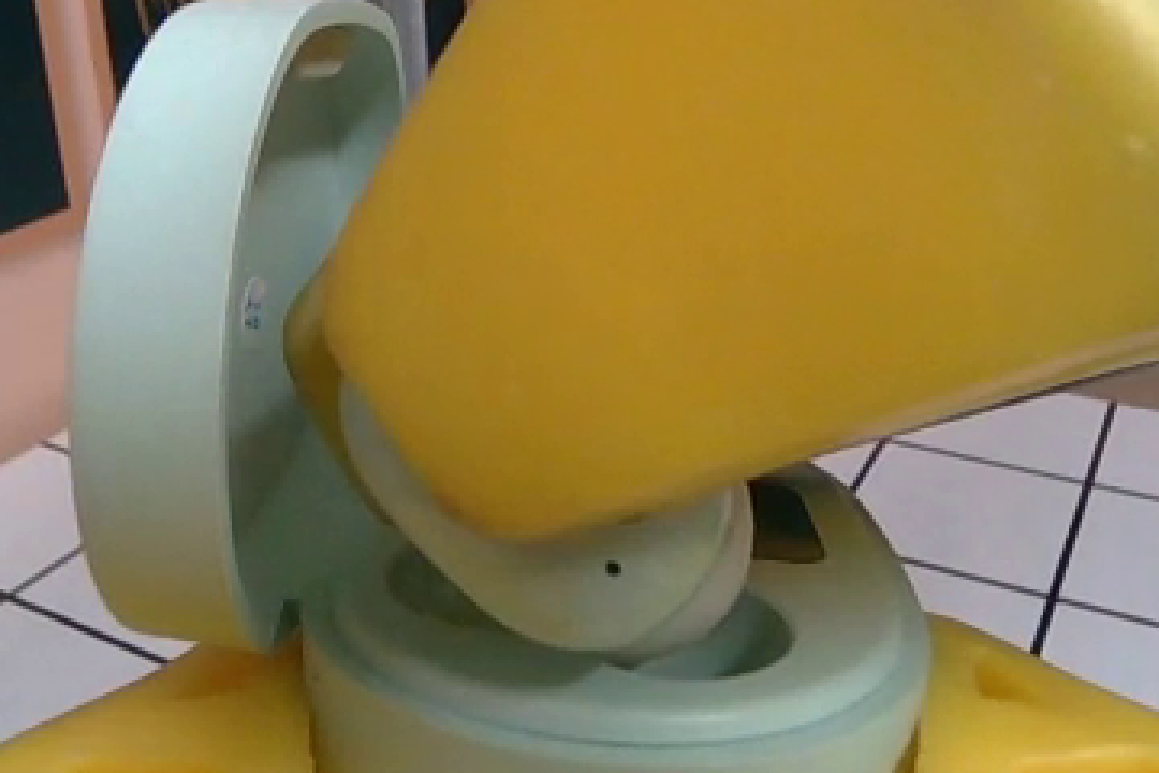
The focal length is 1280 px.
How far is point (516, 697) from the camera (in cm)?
6.5
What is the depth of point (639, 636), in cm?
7.0
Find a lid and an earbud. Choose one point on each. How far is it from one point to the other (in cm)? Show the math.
Lid: at (262, 101), depth ≈ 6.5 cm
Earbud: at (626, 591), depth ≈ 6.7 cm
Offset across the image ≈ 3.2 cm
Depth offset = 6.7 − 6.5 = 0.2 cm
Distance = √(offset across the image² + depth offset²) = √(3.2² + 0.2²) = 3.2 cm
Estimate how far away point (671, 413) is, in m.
0.051
